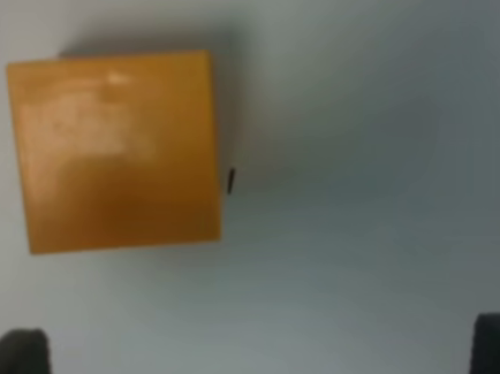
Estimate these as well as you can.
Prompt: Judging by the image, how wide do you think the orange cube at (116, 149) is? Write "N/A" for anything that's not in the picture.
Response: 4.1 cm

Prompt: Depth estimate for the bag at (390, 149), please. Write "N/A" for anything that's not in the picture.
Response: N/A

